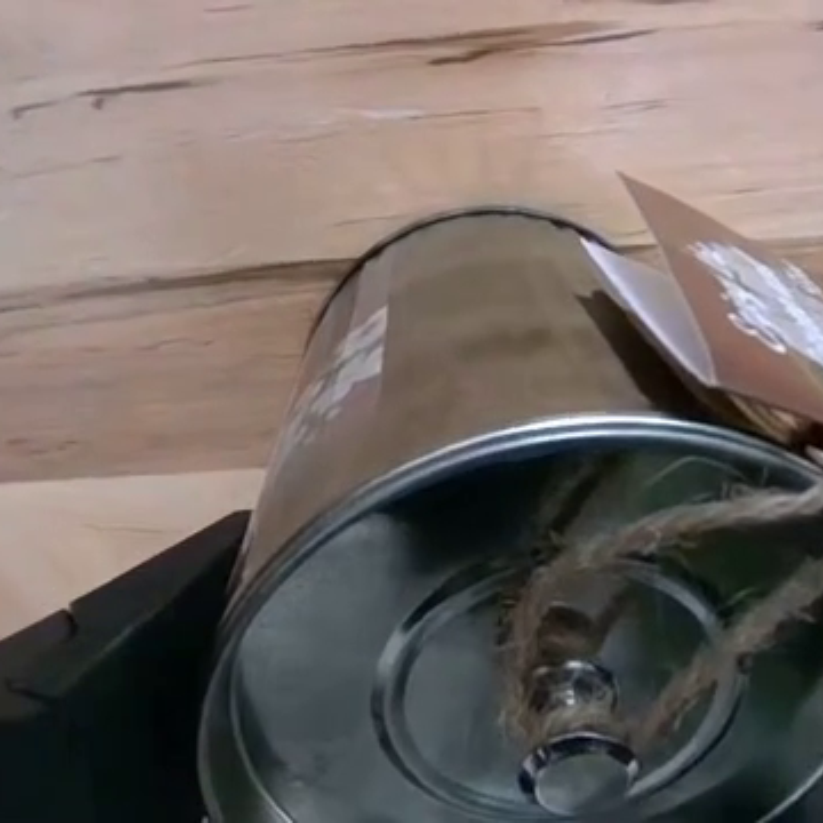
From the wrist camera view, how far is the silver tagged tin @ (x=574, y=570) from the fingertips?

4.0 cm

